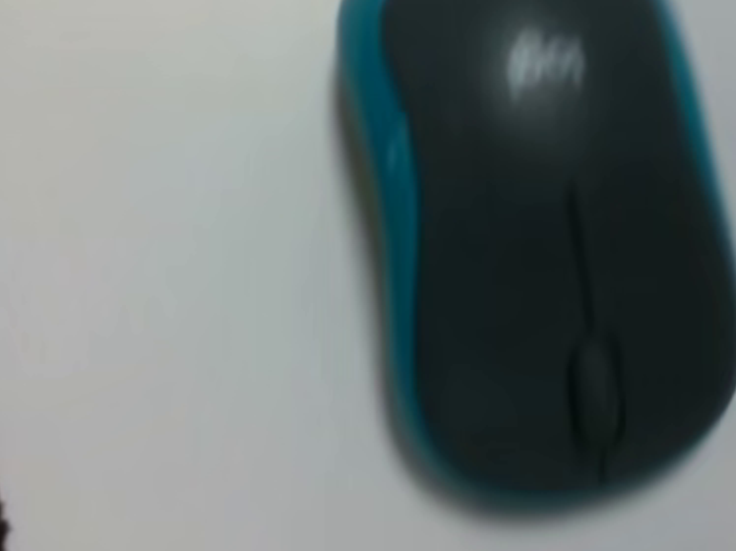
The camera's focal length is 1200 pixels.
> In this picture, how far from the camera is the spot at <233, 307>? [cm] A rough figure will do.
About 20 cm.
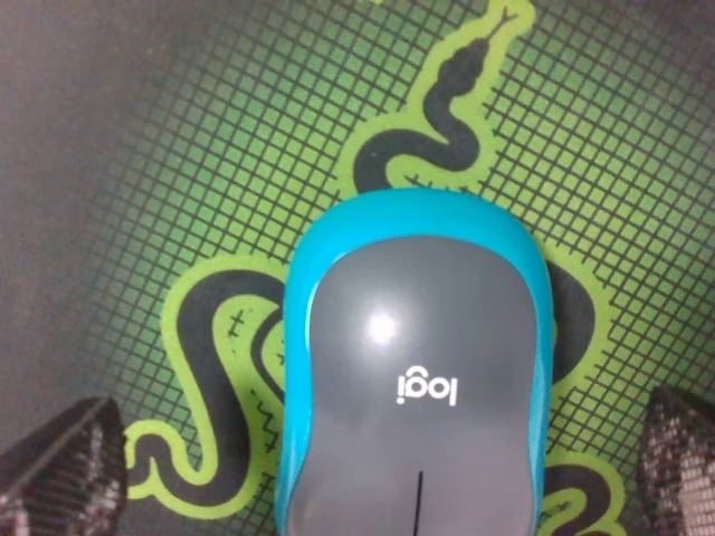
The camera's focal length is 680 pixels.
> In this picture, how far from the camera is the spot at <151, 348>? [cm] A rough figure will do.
About 16 cm.
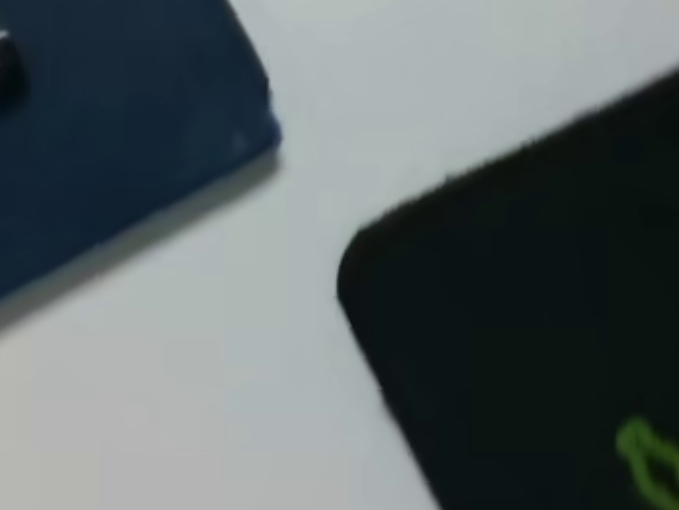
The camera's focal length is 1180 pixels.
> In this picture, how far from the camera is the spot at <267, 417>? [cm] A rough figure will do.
About 30 cm.
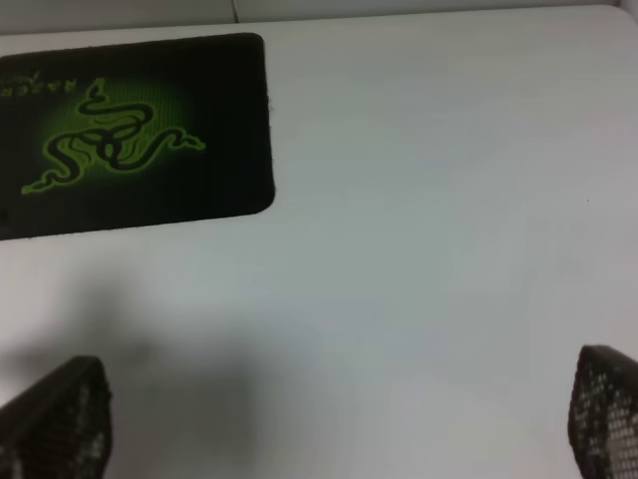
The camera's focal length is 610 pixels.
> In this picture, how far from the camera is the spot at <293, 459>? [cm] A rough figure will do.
About 37 cm.
